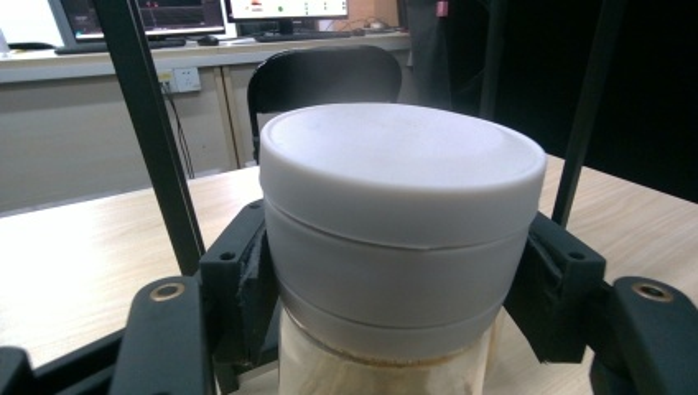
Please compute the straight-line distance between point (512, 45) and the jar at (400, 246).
1605 mm

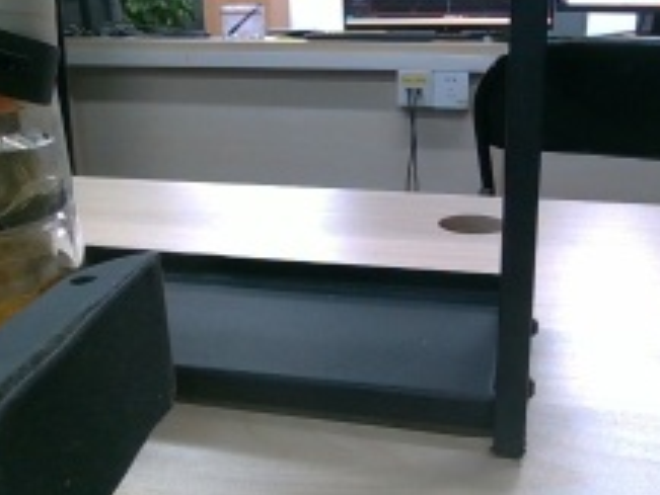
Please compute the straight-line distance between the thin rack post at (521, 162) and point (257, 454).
146 mm

